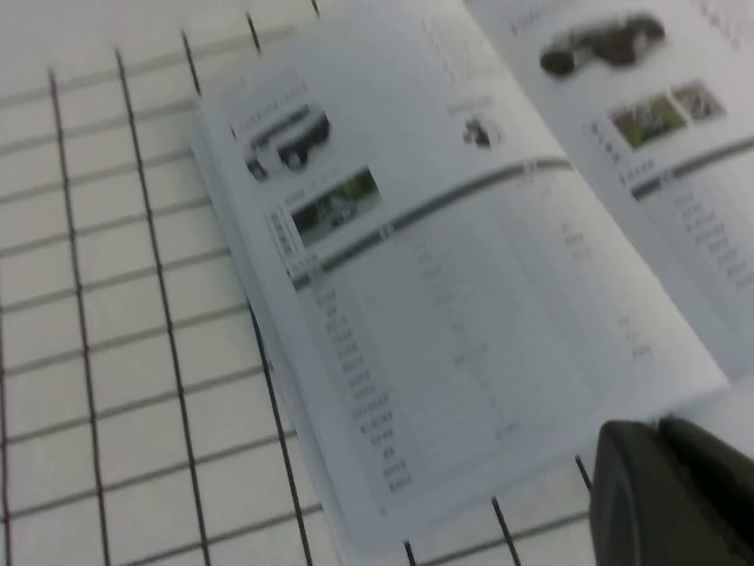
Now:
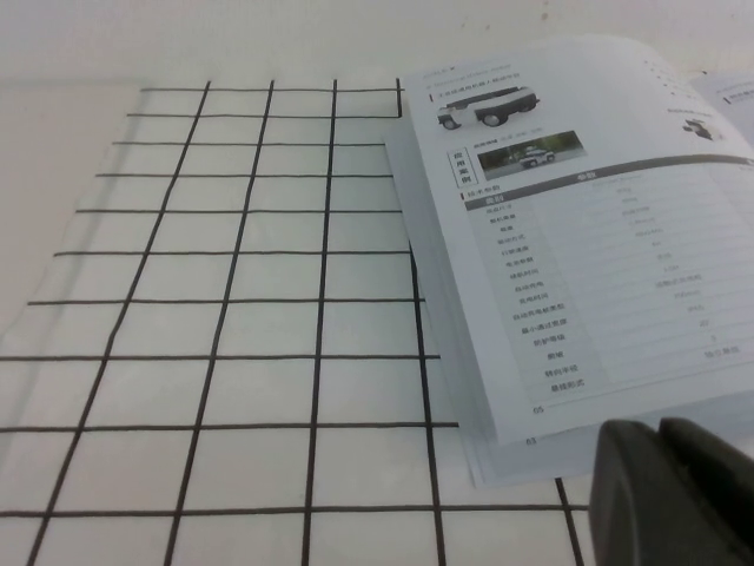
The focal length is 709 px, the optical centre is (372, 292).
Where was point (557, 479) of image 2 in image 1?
[406, 544]
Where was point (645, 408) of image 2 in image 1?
[460, 491]
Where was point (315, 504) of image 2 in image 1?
out of view
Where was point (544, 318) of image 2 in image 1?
[376, 414]
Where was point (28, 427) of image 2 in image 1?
out of view
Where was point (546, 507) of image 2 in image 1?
out of view
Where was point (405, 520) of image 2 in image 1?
out of view
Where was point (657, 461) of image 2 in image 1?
on the gripper
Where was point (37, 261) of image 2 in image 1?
out of view
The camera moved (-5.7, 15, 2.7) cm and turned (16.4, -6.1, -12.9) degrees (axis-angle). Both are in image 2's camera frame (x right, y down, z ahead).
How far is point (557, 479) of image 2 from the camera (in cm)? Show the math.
Match in image 1: (406, 544)
Lens distortion: small
Corrected for the turn = (406, 544) rotated by (-16.4, 6.1, 12.9) degrees = (401, 819)
Parallax in y = 819 - 479 = 340 px
Pixels from centre = 819 - 292 = 527 px
Depth = (focal length * move down - pixels from centre * move ahead) / parallax = (709 * 15 - 527 * 2.7) / 340 = (10635 - 1422.9) / 340 = 9212.1 / 340 = 27.1 cm
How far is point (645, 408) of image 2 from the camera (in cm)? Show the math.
Match in image 1: (460, 491)
Lens distortion: small
Corrected for the turn = (460, 491) rotated by (-16.4, 6.1, 12.9) degrees = (476, 768)
Parallax in y = 768 - 408 = 360 px
Pixels from centre = 768 - 292 = 476 px
Depth = (focal length * move down - pixels from centre * move ahead) / parallax = (709 * 15 - 476 * 2.7) / 360 = (10635 - 1285.2) / 360 = 9349.8 / 360 = 26.0 cm
